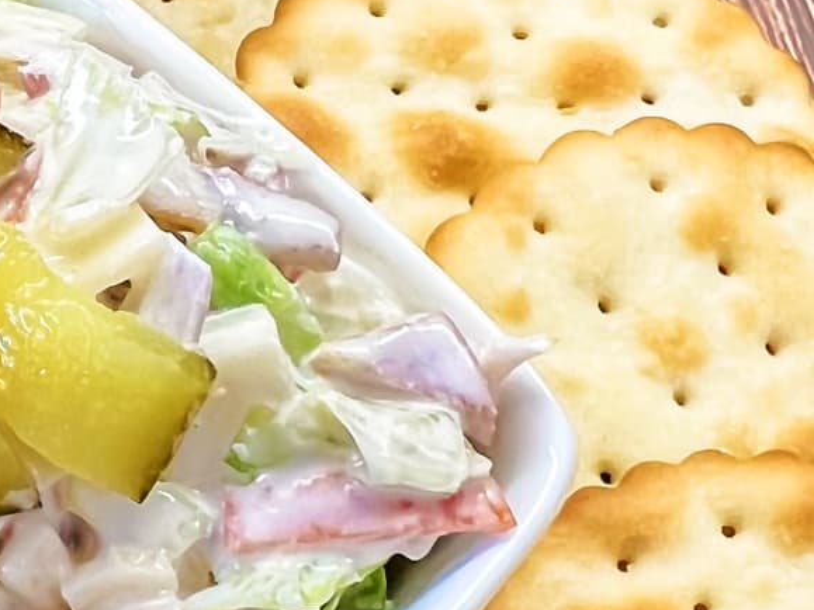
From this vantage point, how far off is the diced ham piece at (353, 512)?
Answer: Depth: 35.6 cm.
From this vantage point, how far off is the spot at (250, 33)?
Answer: Depth: 44.7 cm.
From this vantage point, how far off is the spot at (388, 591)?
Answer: Depth: 36.6 cm.
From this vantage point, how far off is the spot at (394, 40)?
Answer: Depth: 44.4 cm.
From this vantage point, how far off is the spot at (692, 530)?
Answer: Depth: 40.4 cm.
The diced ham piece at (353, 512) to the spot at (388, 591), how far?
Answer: It's about 1.5 cm.
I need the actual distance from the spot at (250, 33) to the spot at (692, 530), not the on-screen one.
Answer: About 8.8 cm, straight-line.
